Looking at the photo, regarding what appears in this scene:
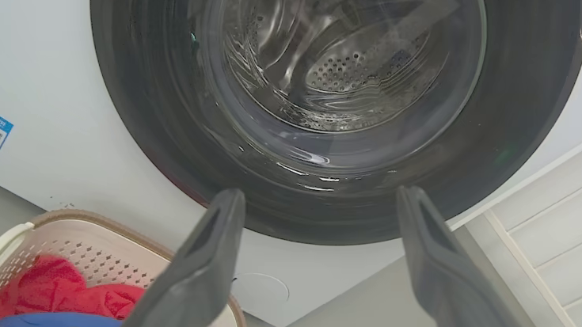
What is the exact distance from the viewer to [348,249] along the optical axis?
0.60m

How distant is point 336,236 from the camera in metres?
0.52

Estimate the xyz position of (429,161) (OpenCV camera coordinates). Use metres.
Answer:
(0.175, -0.003, 0.475)

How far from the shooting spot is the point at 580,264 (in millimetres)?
1619

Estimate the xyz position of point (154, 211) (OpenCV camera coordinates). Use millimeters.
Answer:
(-192, 68, 575)

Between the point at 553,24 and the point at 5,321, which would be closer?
the point at 553,24

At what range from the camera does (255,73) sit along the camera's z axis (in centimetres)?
47.7

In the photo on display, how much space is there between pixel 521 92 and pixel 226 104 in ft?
1.12

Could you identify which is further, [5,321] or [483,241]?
[483,241]

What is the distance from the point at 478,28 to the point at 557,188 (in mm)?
1721

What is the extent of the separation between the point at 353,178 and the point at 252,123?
5.92 inches

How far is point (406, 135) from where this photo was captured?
0.50 m

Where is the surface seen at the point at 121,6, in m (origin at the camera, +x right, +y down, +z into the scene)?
(-0.158, -0.148, 0.385)

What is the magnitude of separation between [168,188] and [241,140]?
0.14 meters

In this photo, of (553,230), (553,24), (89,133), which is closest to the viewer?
(553,24)

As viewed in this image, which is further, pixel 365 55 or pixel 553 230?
pixel 553 230

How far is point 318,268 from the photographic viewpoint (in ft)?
2.07

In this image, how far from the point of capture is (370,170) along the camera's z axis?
0.51m

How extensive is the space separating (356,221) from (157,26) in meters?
0.33

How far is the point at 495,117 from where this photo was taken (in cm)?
42.3

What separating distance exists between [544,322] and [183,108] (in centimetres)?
201.7

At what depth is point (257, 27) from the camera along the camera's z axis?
44.6 centimetres

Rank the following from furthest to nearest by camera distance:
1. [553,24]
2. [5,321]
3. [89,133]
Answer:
[89,133]
[5,321]
[553,24]
